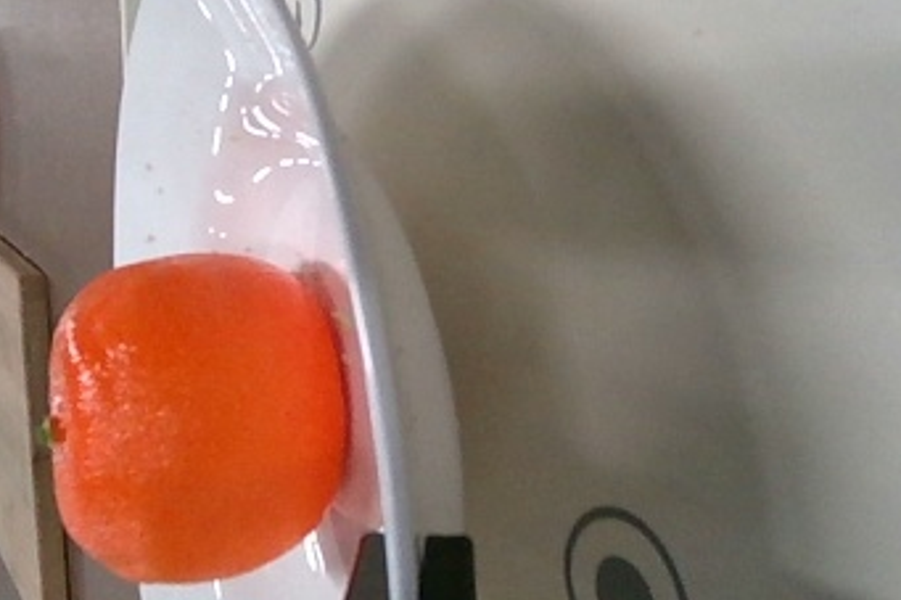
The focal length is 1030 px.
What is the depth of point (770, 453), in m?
0.156
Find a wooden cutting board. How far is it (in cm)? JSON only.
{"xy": [1, 302], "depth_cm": 63.2}
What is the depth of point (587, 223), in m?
0.186
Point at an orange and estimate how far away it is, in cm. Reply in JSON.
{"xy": [202, 418], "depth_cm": 19.2}
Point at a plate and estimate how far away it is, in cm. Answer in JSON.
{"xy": [231, 149], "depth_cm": 25.4}
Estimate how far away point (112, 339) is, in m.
0.195
